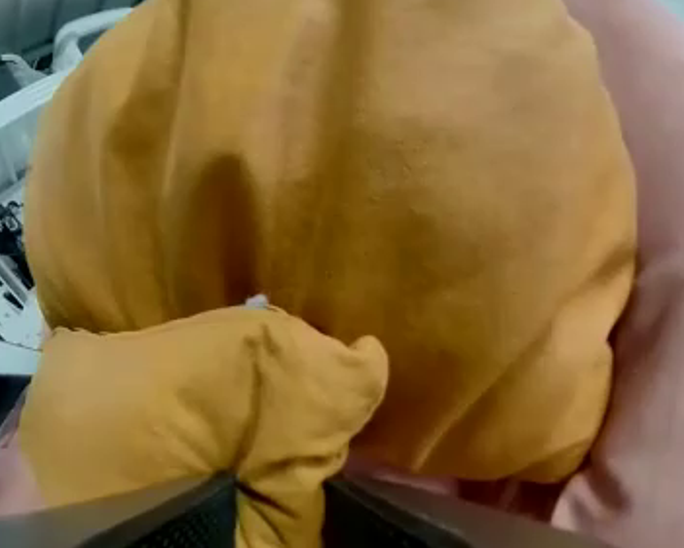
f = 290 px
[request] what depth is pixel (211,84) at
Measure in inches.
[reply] 3.8
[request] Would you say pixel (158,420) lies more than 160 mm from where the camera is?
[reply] nope
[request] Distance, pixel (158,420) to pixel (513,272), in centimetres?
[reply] 12.4
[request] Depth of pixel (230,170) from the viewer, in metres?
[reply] 0.102
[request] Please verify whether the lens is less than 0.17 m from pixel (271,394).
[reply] yep
